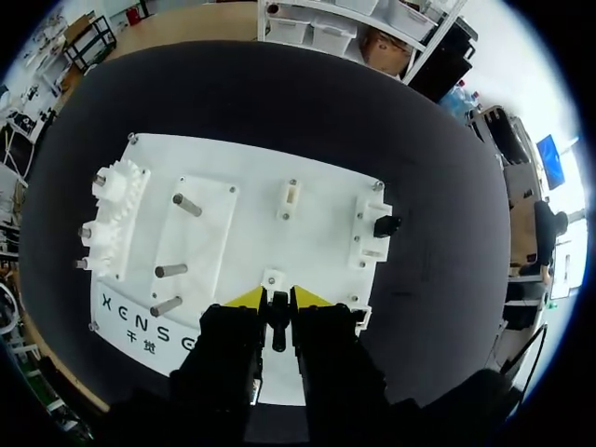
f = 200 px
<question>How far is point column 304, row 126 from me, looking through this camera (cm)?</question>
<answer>I'd estimate 19.8 centimeters.</answer>
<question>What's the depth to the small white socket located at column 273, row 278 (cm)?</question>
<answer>It's about 15.9 centimeters away.</answer>
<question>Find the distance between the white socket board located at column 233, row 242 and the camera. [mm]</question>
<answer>About 161 millimeters.</answer>
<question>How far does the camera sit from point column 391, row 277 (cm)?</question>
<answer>Around 17.8 centimeters.</answer>
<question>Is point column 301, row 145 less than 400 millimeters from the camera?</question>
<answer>Yes.</answer>
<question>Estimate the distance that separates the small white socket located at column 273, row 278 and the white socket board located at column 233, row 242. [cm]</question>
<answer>Roughly 4.5 centimeters.</answer>
